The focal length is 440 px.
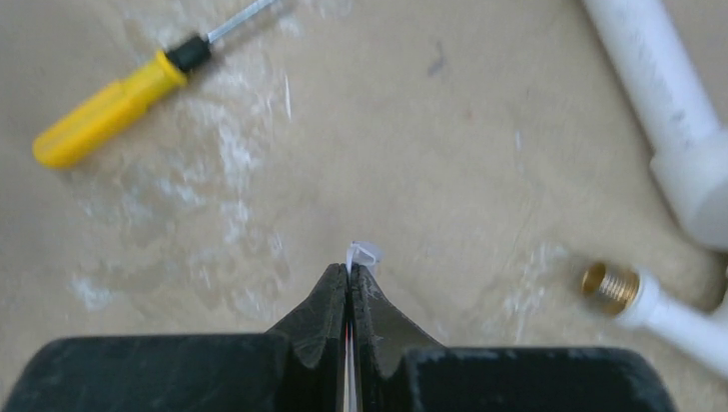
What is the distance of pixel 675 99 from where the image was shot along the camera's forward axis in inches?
7.15

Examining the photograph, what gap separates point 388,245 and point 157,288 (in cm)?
11.8

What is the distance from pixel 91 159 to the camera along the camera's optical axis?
216mm

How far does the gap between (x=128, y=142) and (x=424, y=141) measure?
149mm

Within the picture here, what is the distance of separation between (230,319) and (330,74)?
0.430 ft

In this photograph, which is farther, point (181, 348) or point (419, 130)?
point (419, 130)

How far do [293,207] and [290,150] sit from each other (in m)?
0.028

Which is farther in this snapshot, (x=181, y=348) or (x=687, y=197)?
(x=687, y=197)

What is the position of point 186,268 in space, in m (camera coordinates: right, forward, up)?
(-0.089, 0.215, -0.031)

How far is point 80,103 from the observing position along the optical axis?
215 millimetres

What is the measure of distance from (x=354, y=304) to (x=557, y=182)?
148 mm

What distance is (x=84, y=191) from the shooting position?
21.6 centimetres

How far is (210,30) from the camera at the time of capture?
0.214 metres

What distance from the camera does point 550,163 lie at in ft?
0.692

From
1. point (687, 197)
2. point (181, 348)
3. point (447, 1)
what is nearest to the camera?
point (181, 348)

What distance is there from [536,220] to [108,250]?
0.701 ft

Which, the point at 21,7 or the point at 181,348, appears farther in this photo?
the point at 21,7

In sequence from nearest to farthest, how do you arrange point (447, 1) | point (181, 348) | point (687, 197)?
1. point (181, 348)
2. point (687, 197)
3. point (447, 1)

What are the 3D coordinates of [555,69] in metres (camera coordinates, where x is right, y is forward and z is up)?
(0.093, 0.210, 0.066)

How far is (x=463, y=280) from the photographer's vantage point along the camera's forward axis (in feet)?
0.697

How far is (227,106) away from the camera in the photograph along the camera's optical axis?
21.4 cm

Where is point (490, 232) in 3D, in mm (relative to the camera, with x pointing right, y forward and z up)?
(61, 212, -13)

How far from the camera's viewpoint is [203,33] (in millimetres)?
214
